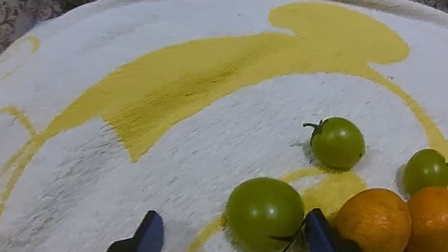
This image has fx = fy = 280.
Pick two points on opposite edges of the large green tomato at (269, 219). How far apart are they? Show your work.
Physical size ~ 3.4 cm
Opposite edges: (227, 199), (298, 234)
Apparent size = sqrt((298 - 227)**2 + (234 - 199)**2) = 79 px
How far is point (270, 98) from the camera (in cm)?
18.5
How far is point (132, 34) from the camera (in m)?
0.231
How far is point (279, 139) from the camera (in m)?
0.164
